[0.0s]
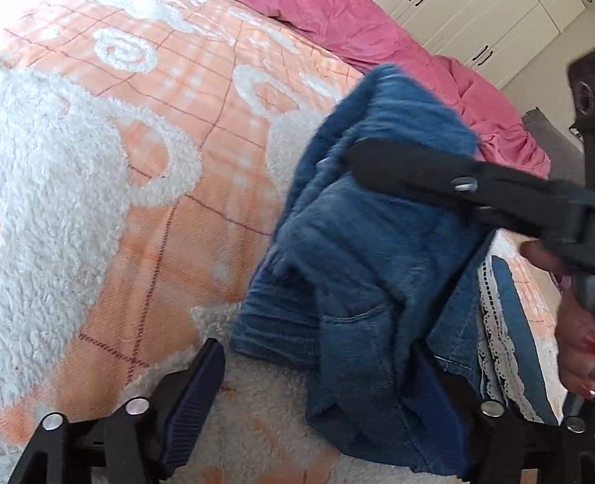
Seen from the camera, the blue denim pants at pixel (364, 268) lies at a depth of 0.093m.
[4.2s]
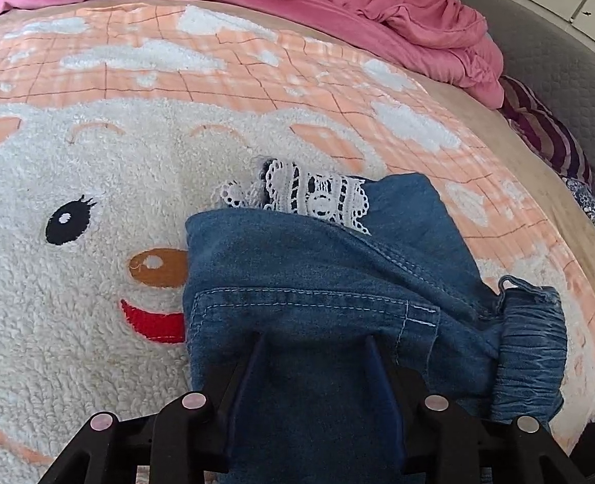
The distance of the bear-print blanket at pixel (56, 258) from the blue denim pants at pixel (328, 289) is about 0.128m.
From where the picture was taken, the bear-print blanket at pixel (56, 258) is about 0.120m away.
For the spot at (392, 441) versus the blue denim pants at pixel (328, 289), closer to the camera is the spot at (392, 441).
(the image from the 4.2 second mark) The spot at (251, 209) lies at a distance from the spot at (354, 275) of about 0.049m.
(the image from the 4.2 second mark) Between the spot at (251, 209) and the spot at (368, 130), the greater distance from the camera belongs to the spot at (368, 130).
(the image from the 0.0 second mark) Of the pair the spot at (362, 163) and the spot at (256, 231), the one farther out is the spot at (256, 231).
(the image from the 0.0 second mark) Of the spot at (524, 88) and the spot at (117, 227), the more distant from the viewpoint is the spot at (524, 88).
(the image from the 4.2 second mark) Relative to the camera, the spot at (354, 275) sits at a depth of 0.116m.
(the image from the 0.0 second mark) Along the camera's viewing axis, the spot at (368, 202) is 0.092m out.
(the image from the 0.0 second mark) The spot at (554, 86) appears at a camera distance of 1.735m.
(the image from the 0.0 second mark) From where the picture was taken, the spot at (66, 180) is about 0.106m away.
